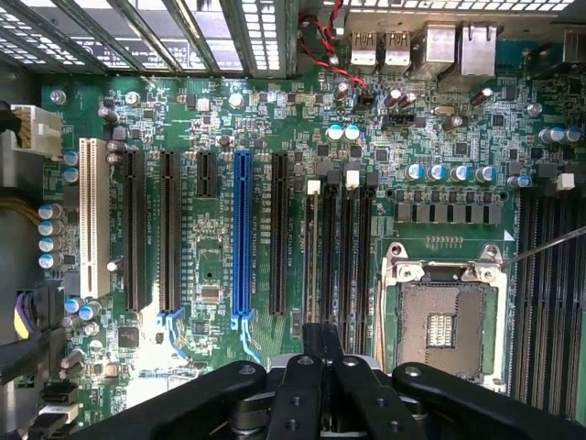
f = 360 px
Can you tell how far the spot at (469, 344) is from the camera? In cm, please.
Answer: 21.0 cm.
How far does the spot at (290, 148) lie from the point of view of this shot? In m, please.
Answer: 0.205 m.
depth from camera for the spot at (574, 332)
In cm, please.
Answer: 21.0 cm.
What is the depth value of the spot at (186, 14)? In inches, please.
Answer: 5.4 in.
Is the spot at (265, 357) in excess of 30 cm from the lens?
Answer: No.
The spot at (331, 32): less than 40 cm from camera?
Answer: Yes.
